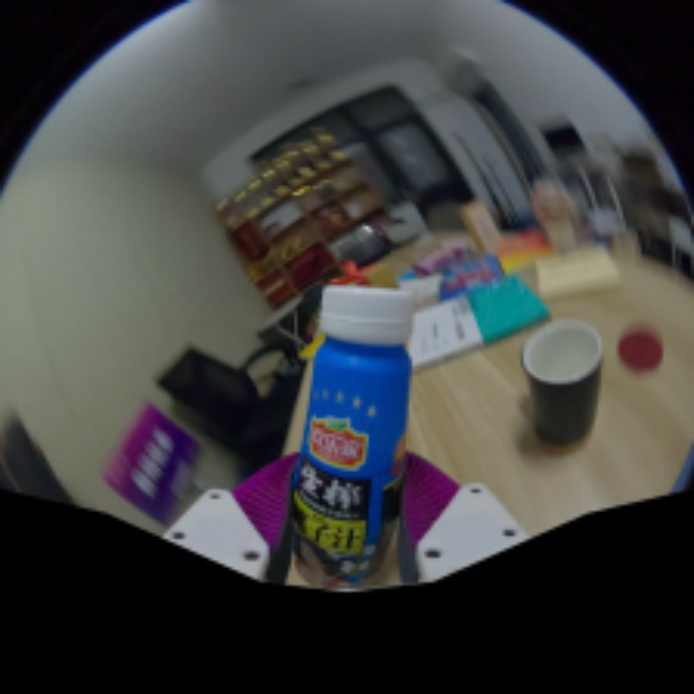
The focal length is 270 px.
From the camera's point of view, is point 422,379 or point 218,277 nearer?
point 422,379

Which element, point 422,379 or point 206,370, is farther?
point 206,370

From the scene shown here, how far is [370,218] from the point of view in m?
3.081

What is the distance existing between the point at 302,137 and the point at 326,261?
1797mm

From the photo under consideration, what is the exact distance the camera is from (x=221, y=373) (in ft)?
4.951

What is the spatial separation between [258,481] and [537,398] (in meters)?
0.227

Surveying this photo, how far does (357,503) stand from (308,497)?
21mm

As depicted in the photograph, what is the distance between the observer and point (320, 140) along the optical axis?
2.694 meters

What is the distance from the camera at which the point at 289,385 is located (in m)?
1.584

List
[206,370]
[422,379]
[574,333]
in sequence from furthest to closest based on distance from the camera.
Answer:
1. [206,370]
2. [422,379]
3. [574,333]

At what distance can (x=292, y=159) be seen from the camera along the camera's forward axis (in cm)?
276.2

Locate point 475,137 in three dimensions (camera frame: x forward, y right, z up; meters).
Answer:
(2.640, 1.819, 2.977)

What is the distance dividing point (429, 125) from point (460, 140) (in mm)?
482

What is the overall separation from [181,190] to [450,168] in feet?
11.299

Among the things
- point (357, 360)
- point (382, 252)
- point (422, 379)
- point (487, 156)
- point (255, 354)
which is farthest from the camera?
point (487, 156)

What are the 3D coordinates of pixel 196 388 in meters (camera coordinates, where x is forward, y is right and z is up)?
(1.318, -0.841, -0.240)

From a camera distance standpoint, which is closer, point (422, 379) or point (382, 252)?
point (422, 379)

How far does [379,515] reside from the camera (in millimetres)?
96

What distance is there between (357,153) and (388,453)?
373.7cm

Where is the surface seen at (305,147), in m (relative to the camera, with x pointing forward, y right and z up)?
(2.717, -0.553, 2.519)

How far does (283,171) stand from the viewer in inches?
110.83

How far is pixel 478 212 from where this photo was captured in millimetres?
714

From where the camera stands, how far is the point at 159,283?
5.482ft
